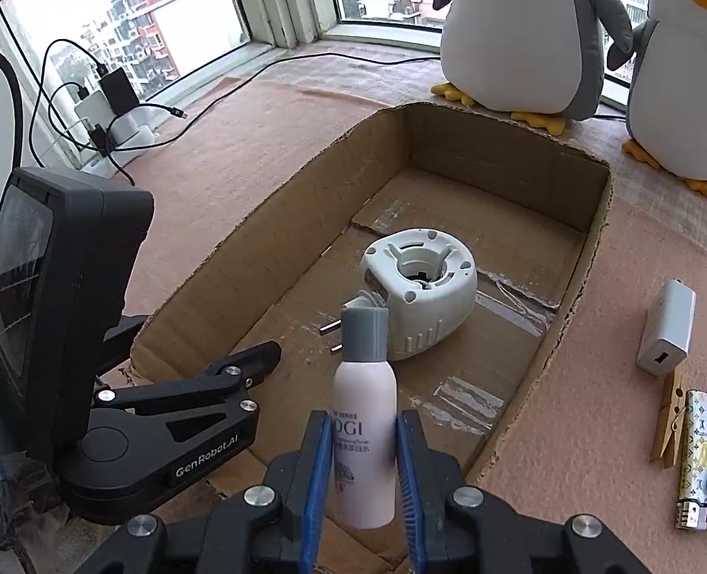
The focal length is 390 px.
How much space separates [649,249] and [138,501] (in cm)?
33.4

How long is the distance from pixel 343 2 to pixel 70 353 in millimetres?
700

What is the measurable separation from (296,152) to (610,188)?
11.04 inches

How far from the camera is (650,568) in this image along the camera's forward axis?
11.4 centimetres

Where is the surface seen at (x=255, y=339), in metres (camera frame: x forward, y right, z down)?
(0.236, -0.061, 0.032)

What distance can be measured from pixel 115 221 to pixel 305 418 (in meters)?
0.148

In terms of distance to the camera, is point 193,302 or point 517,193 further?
point 517,193

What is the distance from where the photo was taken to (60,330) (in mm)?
80

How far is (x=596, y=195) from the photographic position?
21.3 cm

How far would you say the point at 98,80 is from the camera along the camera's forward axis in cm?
39.5

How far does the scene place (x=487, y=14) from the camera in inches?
11.33

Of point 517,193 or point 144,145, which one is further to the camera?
point 144,145

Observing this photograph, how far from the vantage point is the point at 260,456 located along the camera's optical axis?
19.1 centimetres

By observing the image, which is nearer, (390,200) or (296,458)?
(296,458)

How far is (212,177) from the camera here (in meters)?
0.369

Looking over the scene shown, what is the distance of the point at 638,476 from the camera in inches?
5.77

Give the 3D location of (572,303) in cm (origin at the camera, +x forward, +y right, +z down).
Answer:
(14.9, 9.4, 0.5)

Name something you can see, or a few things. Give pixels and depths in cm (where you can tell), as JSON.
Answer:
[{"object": "white charger", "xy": [666, 326], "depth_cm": 16.1}, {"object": "grey cap", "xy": [364, 336], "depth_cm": 11.8}, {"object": "cardboard box", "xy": [576, 288], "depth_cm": 16.0}, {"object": "clothespin", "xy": [670, 421], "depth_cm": 15.0}, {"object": "lighter", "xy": [692, 459]}]
